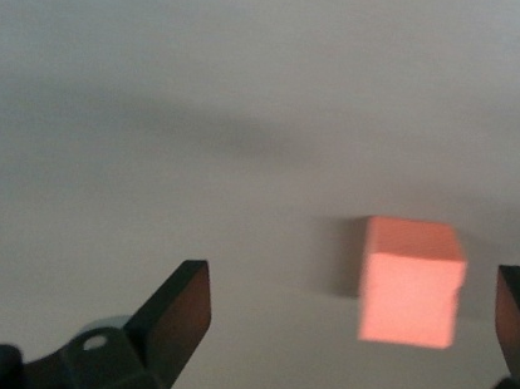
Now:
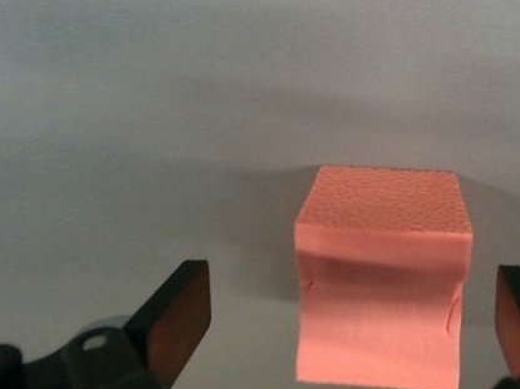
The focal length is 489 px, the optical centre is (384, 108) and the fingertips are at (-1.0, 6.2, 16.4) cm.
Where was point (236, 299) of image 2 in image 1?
[310, 296]
